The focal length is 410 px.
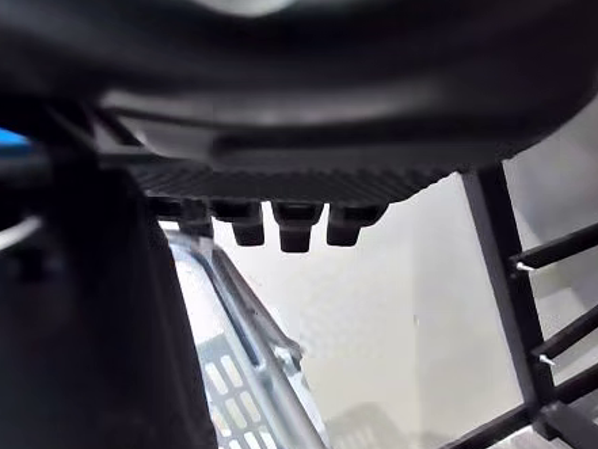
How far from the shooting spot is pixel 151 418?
7.7cm

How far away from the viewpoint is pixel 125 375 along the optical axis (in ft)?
0.237

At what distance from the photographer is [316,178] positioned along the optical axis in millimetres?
77

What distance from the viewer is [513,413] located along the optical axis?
76.6cm

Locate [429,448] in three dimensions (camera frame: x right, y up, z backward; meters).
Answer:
(0.257, -0.444, -0.774)

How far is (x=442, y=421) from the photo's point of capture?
2.523 feet

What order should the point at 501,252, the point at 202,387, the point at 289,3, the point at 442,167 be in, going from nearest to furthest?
the point at 289,3 → the point at 442,167 → the point at 202,387 → the point at 501,252

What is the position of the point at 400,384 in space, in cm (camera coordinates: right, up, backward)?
(19.3, -30.5, -75.2)

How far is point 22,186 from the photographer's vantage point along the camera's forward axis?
0.198 ft

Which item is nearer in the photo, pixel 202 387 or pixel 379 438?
pixel 202 387

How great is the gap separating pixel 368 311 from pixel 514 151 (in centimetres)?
66.9

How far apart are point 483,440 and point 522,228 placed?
399mm

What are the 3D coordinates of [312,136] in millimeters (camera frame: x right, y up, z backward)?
(2, 13, -63)

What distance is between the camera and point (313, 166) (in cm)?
7.0

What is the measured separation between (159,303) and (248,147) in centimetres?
3.6

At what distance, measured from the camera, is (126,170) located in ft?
0.230

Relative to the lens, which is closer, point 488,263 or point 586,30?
point 586,30

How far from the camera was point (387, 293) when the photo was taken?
709mm

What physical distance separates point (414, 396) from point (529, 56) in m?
0.810

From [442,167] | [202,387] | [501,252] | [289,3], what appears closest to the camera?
[289,3]

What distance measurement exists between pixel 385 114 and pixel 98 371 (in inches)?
2.45

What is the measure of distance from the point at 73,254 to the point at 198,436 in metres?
0.052

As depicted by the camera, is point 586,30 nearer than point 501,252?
Yes
